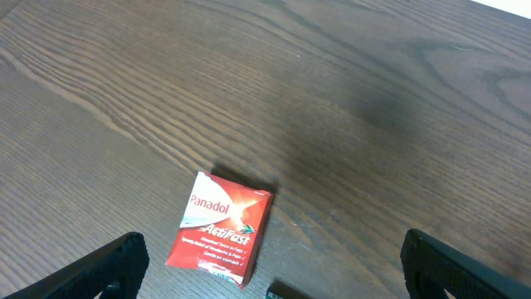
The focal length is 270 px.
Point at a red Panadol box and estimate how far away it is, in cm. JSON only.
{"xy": [216, 244], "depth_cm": 22.6}
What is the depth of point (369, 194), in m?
0.265
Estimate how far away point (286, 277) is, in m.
0.247
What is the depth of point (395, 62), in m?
0.310
